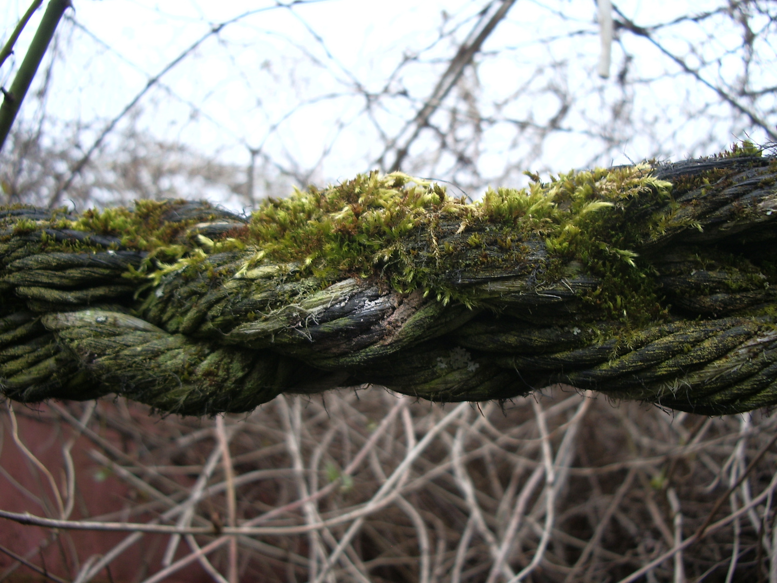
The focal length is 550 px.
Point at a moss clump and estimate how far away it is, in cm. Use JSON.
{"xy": [468, 233], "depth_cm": 15.0}
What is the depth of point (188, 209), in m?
0.196
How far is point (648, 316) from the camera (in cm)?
15.0
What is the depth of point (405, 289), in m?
0.154
